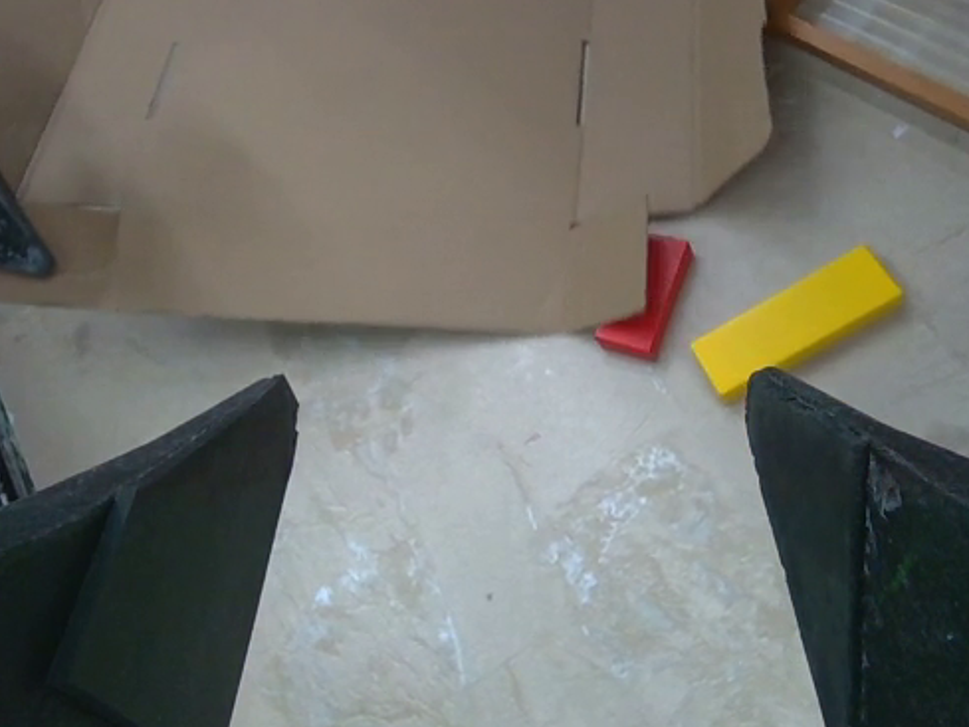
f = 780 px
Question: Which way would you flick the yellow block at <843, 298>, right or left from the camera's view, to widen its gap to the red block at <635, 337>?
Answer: Right

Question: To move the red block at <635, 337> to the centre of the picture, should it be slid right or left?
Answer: Left

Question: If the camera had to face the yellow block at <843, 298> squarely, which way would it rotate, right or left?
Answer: Right

